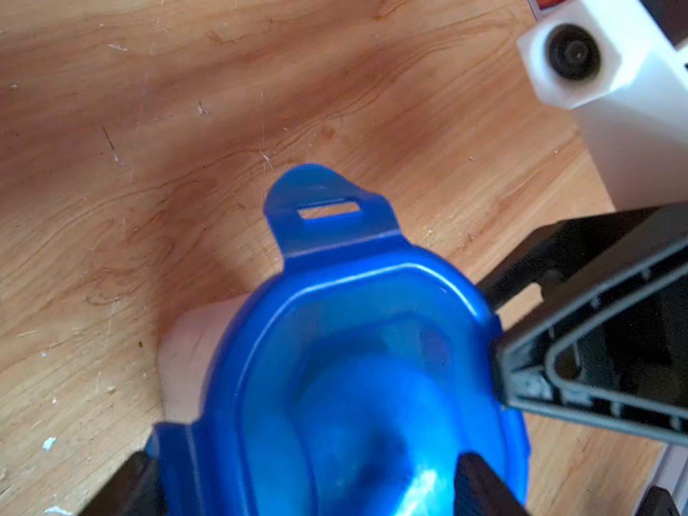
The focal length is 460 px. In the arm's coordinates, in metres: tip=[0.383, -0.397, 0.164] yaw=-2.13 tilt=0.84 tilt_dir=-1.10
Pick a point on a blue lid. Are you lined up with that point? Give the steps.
Blue lid: at (346, 395)
Going straight down, the gripper lands at: (293, 469)
Gap right in the image ~ 0.013 m
Gap up in the image ~ 0.014 m
Image right, in the arm's axes = (cos(yaw), sin(yaw)) = (cos(-2.13), sin(-2.13)) = (-0.531, -0.848)
Image up, in the arm's axes = (-sin(yaw), cos(yaw)) = (0.848, -0.531)
Move = gap right * image right + gap up * image up = 0.013 * (-0.531, -0.848) + 0.014 * (0.848, -0.531) = (0.005, -0.018) m
New position = tip + move = (0.383, -0.397) + (0.005, -0.018) = (0.388, -0.415) m
Distance to move = sqrt(0.005**2 + (-0.018)**2) = 0.019 m
Lined up (within 0.02 m)? 0.019 < 0.02, so yes
